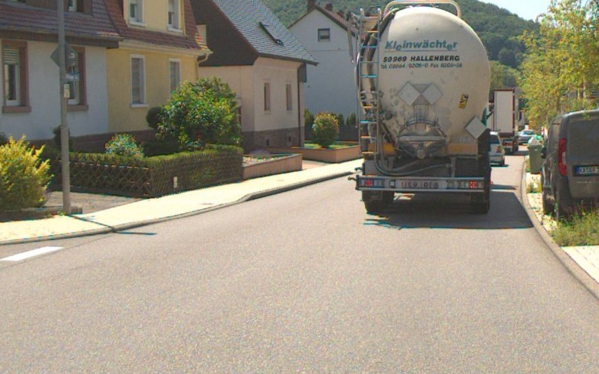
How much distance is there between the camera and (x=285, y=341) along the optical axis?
8.28 m

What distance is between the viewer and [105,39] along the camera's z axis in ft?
109

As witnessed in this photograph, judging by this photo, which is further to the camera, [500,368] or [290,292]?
[290,292]

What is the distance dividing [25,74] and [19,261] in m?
16.9

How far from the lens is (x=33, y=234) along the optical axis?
54.3 ft

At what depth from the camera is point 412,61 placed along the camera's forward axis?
18.9 m

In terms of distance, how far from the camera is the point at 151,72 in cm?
3832

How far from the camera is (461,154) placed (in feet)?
63.8

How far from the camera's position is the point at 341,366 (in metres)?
7.48

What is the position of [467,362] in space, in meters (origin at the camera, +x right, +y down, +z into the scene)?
(1.15, 1.16, 7.43)

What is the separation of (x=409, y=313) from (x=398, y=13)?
10.5 m

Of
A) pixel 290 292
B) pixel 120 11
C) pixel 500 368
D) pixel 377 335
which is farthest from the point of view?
pixel 120 11

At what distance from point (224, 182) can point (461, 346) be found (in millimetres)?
24277

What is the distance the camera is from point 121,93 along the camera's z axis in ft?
117

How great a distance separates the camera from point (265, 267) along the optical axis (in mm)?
13007

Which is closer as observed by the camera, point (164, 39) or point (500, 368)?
point (500, 368)

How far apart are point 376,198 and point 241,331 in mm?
12456

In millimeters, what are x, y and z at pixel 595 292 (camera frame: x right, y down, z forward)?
(2988, 1020, 10751)

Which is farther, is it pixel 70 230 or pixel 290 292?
pixel 70 230

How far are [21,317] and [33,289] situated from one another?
180cm

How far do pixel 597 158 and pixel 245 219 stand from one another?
271 inches

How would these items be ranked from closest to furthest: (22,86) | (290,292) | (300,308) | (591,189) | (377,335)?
(377,335), (300,308), (290,292), (591,189), (22,86)

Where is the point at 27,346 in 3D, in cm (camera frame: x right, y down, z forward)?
(-200, 112, 837)
